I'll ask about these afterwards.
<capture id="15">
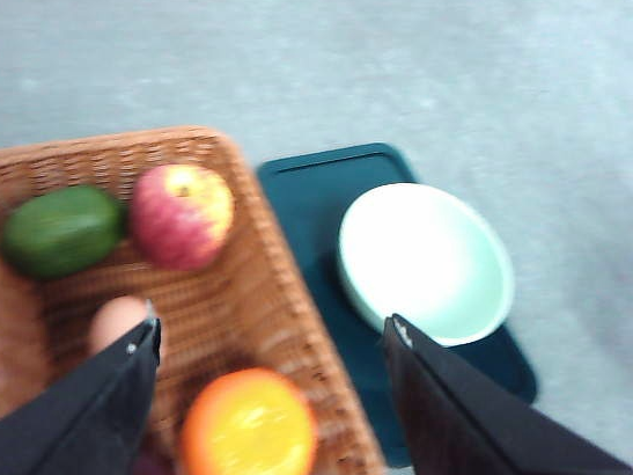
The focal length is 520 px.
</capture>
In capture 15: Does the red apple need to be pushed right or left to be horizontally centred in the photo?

Right.

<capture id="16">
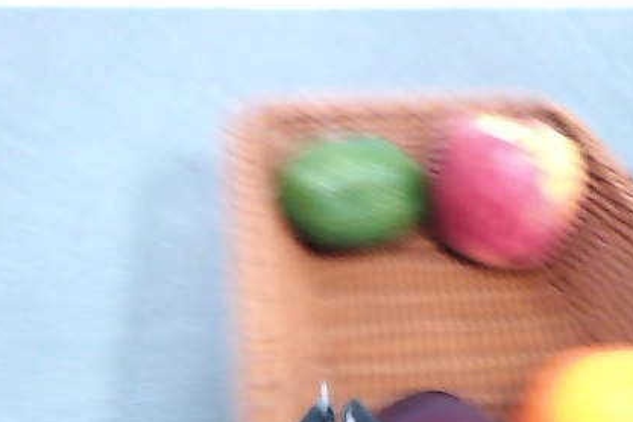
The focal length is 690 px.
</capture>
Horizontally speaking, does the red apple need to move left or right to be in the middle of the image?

Left.

